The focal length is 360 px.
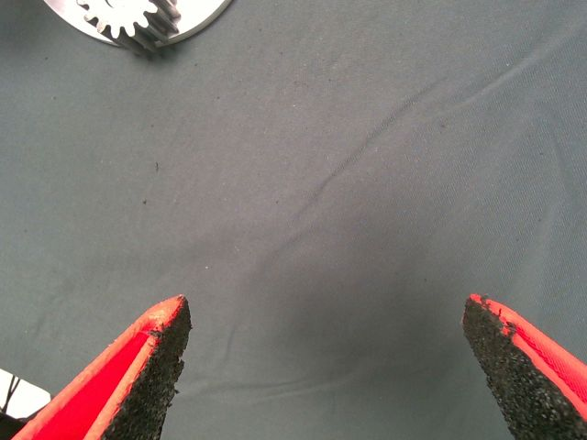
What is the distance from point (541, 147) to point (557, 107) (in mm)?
23

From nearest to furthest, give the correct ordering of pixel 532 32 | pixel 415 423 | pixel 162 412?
pixel 162 412
pixel 532 32
pixel 415 423

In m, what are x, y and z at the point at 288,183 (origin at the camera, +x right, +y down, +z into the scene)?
(-0.004, -0.026, 0.211)

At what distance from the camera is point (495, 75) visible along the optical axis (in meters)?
0.20

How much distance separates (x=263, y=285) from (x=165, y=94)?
5.04 inches

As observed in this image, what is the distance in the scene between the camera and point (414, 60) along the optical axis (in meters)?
0.20

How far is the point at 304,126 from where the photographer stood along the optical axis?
8.12 inches

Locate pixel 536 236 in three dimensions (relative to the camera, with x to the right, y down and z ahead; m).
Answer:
(0.144, 0.006, 0.209)

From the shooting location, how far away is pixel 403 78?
20.0 centimetres

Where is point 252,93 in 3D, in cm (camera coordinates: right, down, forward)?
(-2.5, -7.7, 20.5)

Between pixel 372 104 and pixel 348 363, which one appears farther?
pixel 348 363

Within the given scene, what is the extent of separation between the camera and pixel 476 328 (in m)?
0.09

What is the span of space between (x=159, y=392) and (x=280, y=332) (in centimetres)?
15.3

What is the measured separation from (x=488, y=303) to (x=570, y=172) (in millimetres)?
170

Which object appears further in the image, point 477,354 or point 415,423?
point 415,423

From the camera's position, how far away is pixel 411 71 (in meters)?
0.20

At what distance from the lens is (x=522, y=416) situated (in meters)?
0.07

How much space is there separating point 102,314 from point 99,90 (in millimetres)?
140

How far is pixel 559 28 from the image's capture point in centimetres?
19.2

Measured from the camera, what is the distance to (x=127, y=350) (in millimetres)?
70

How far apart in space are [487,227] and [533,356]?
0.515 feet

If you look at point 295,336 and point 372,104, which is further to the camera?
point 295,336

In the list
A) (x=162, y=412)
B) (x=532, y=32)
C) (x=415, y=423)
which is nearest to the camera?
(x=162, y=412)
